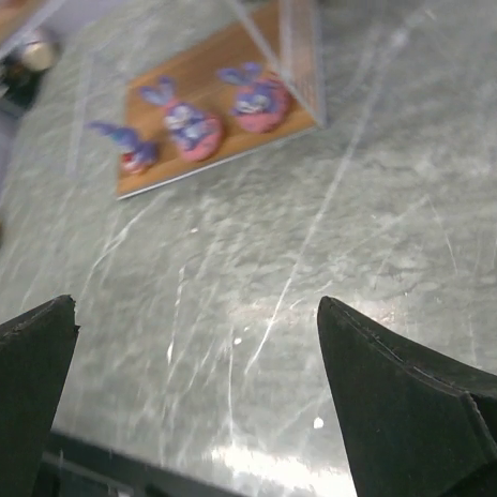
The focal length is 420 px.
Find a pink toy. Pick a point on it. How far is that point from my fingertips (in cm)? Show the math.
Where the fingertips would meet: at (196, 307), depth ~ 14.9 cm
Pink toy: at (196, 131), depth ~ 47.2 cm
Ahead = object depth - fingertip depth = 47.2 - 14.9 = 32.3 cm
Right of the fingertips ~ -1.1 cm
Down from the fingertips ~ -15.8 cm
Total distance = sqrt(ahead**2 + right**2 + down**2) = sqrt(32.3**2 + (-1.1)**2 + (-15.8)**2) = 36.0 cm
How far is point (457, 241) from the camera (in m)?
0.323
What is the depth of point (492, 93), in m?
0.337
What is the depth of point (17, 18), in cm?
31.8
